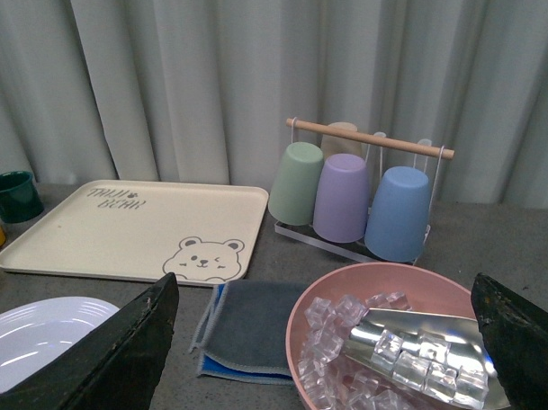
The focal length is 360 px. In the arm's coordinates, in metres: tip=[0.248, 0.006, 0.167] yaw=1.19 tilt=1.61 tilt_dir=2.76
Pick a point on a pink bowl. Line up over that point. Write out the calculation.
Pink bowl: at (310, 310)
Where the gripper would land: below the picture
Gap right in the picture ~ 0.009 m
Gap up in the picture ~ 0.186 m
Picture right, in the arm's axes = (cos(yaw), sin(yaw)) = (cos(1.19), sin(1.19)) = (0.372, 0.928)
Picture up, in the arm's axes = (-sin(yaw), cos(yaw)) = (-0.928, 0.372)
Move = gap right * picture right + gap up * picture up = 0.009 * (0.372, 0.928) + 0.186 * (-0.928, 0.372) = (-0.169, 0.078) m
Goal = tip + move = (0.248, 0.006) + (-0.169, 0.078) = (0.079, 0.084) m
Distance to move = sqrt((-0.169)**2 + 0.078**2) = 0.186 m
Lined up already (within 0.02 m)? 0.186 >= 0.02, so no
